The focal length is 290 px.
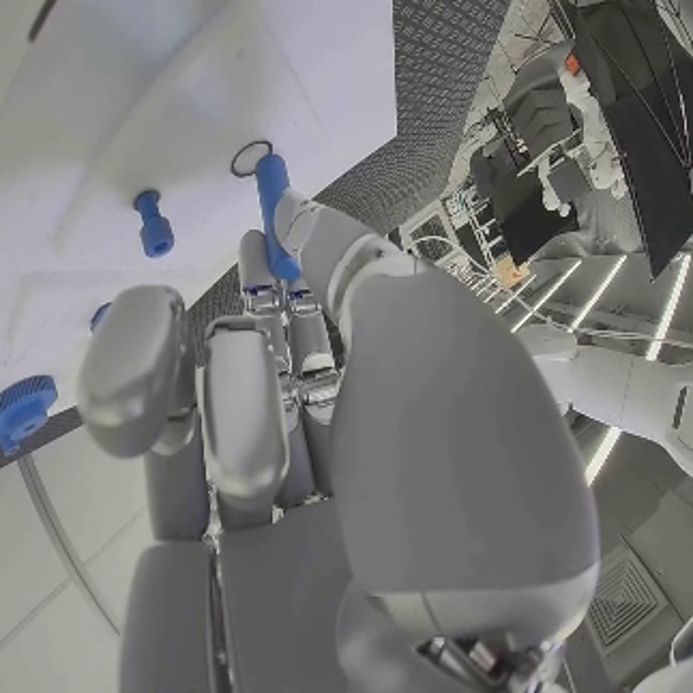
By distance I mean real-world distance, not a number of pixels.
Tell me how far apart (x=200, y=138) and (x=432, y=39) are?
125 mm

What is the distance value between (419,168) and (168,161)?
284mm

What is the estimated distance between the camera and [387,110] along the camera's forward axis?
0.528 feet

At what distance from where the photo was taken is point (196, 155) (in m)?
0.10

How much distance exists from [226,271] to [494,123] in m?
2.04

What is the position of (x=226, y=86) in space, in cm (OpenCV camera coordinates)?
(-4.4, -7.2, 8.1)

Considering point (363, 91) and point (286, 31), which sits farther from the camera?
point (363, 91)

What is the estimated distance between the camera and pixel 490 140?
164.4 cm

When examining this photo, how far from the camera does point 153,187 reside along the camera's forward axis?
9.7 centimetres

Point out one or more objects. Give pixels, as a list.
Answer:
- blue peg (269, 202)

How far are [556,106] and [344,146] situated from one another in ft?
5.18

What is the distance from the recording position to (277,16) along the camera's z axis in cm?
6.9

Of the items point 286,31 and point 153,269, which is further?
point 153,269

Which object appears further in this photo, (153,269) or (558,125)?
(558,125)

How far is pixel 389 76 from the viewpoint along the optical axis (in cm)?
13.0

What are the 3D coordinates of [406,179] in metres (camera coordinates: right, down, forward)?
(0.070, -0.159, 0.316)

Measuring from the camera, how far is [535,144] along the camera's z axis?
114.0 cm

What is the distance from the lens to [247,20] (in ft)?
0.21
